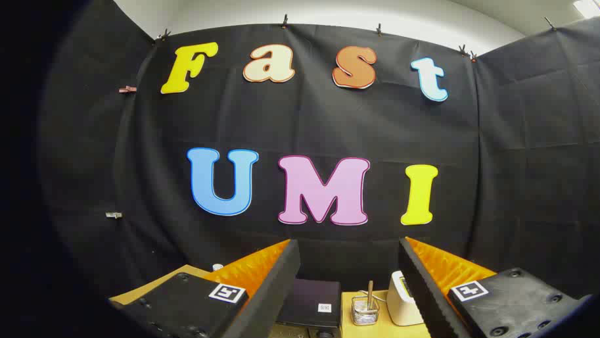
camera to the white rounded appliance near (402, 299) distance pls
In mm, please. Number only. 412
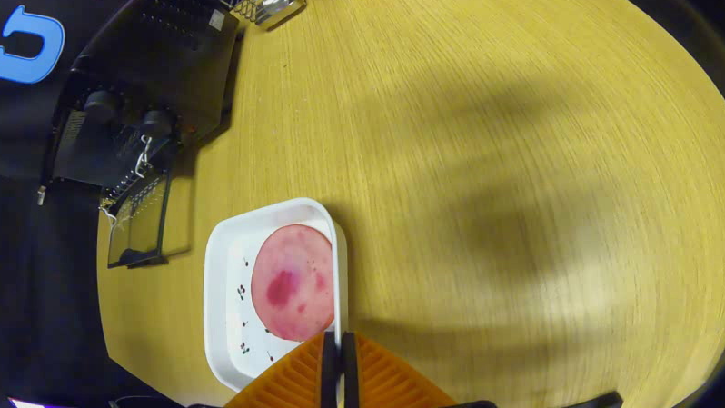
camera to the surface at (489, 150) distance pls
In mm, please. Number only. 163
